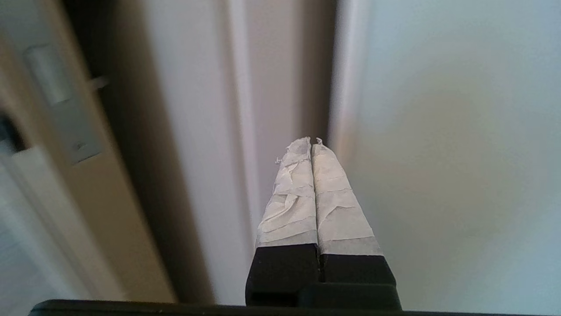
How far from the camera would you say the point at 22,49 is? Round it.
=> I'd estimate 16 cm.
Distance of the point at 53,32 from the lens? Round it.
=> 17 cm from the camera.
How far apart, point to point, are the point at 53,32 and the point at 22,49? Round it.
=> roughly 2 cm
